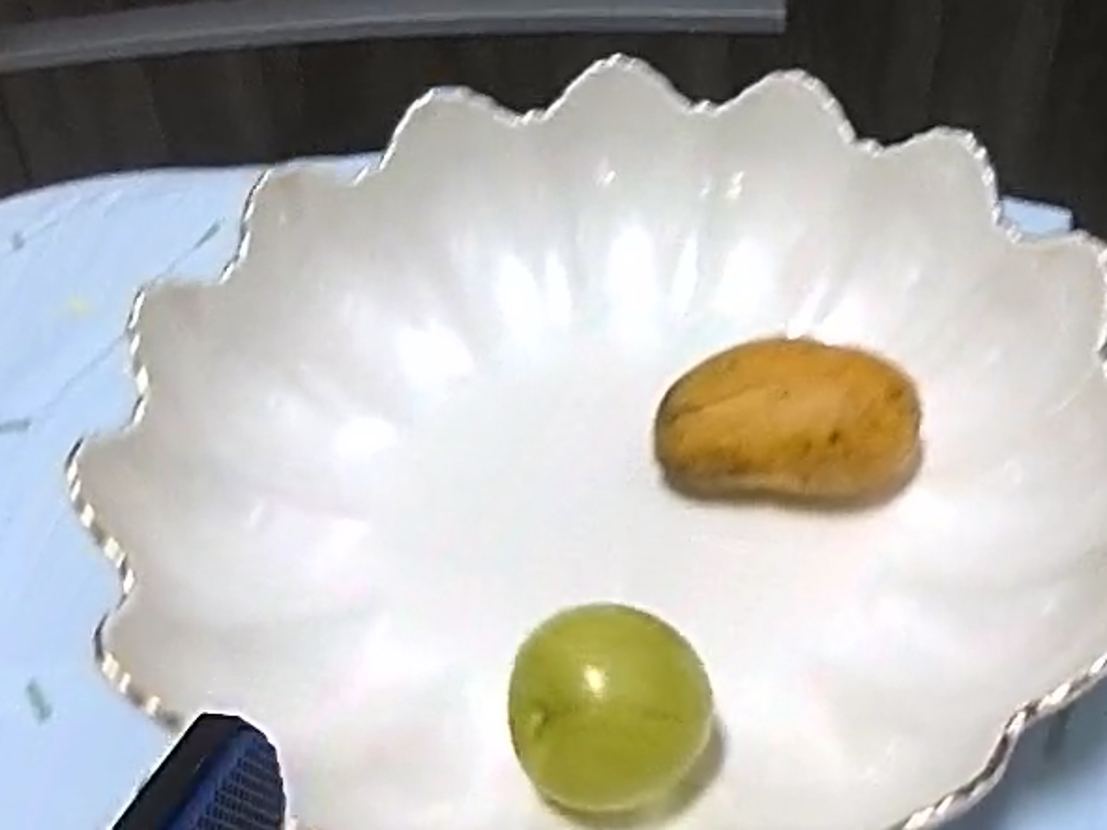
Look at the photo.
**Along the camera's axes, how far is it from the white scalloped bowl at (x=388, y=446) to the brown oval fruit at (x=783, y=420) in each of left/right, up/down and forward/back?
A: 0.12 metres right / 0.01 metres up / 0.04 metres back
B: 0.12 metres left / 0.01 metres up / 0.04 metres back**
A

**Quick check: is the brown oval fruit at (x=783, y=420) narrow enough for fingers that open to 0.08 metres?
A: No
B: Yes**
B

